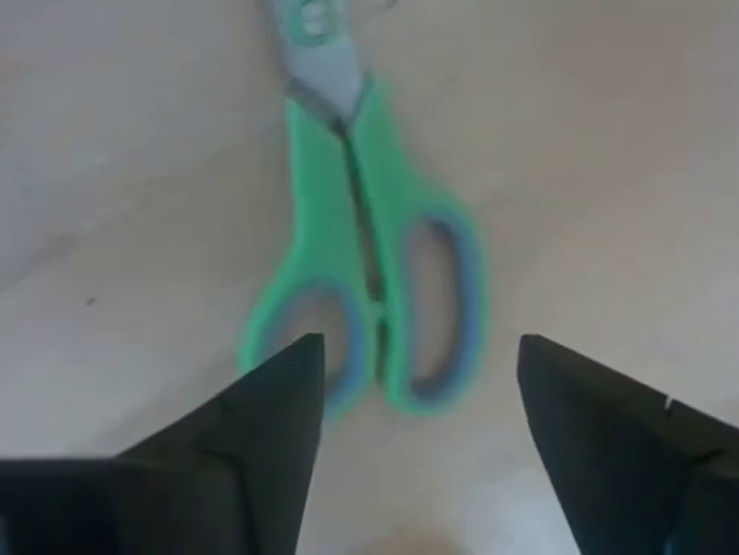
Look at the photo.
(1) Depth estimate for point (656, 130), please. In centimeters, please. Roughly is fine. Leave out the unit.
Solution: 15
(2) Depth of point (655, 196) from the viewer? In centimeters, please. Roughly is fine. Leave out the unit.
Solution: 16
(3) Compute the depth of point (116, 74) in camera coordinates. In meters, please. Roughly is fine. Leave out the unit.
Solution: 0.10
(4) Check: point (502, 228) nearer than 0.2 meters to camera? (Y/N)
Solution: Y
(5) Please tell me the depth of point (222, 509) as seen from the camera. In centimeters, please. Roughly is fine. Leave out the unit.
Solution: 6
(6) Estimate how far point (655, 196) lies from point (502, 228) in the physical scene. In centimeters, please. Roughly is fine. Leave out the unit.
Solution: 6
